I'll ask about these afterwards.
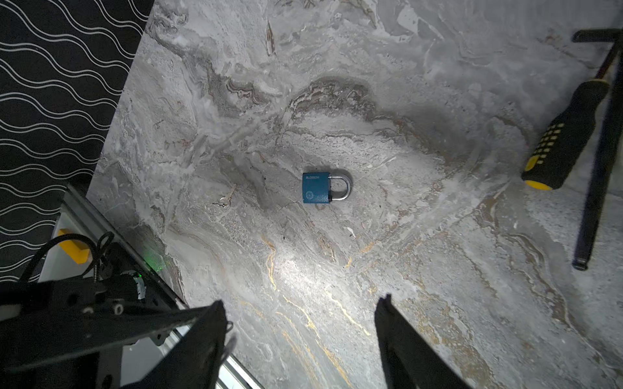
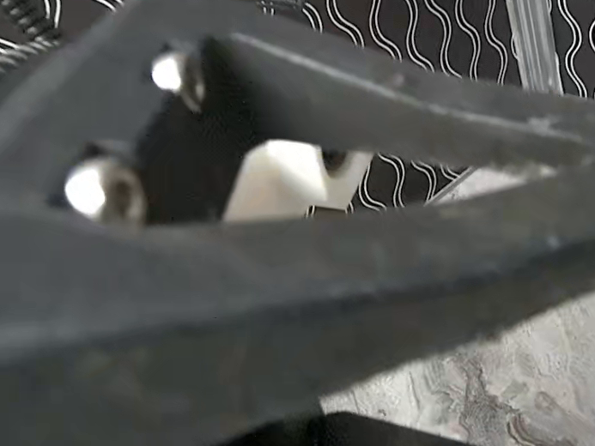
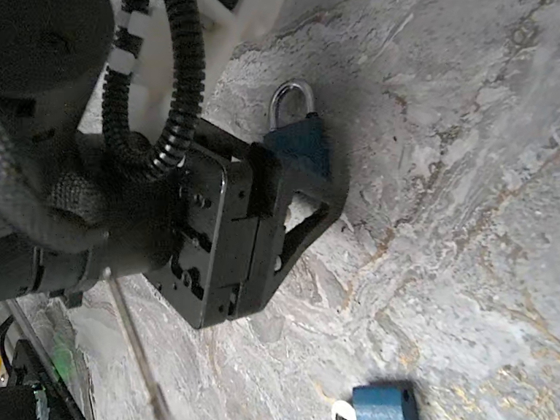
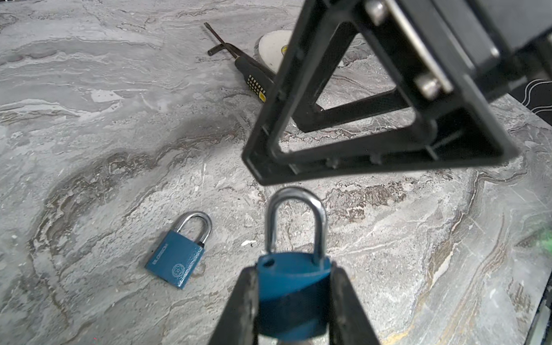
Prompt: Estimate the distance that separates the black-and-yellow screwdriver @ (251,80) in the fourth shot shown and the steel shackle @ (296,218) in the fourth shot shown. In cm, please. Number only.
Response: 18.9

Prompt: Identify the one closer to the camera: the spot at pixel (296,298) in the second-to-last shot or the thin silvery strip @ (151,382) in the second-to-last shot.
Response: spot at pixel (296,298) in the second-to-last shot

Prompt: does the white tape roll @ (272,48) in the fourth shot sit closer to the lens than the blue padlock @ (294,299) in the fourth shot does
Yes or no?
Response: no

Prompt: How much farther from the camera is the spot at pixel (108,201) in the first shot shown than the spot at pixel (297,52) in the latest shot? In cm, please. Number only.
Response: 36.9

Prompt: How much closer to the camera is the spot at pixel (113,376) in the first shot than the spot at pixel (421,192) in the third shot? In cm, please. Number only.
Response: 11.1

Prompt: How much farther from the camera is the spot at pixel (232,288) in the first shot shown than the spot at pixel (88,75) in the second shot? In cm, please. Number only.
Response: 26.0

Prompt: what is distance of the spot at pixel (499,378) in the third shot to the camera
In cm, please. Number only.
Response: 20.8

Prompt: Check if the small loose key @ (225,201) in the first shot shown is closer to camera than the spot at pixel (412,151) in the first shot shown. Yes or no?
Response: no

